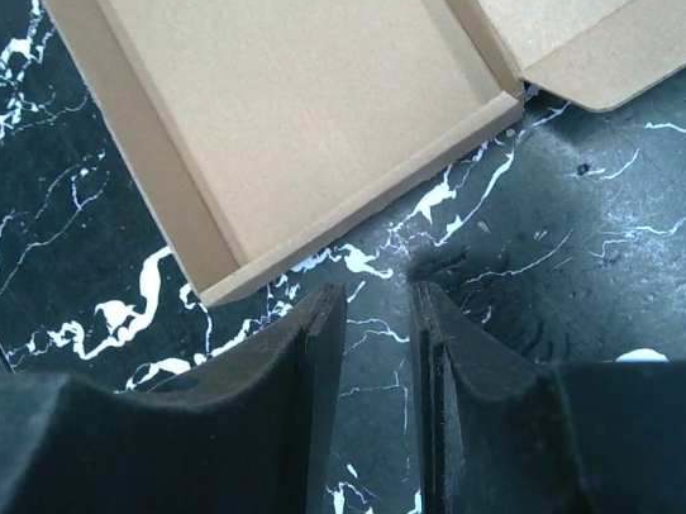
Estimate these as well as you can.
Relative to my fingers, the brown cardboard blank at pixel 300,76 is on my left.
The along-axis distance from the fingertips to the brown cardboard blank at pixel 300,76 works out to 93 mm.
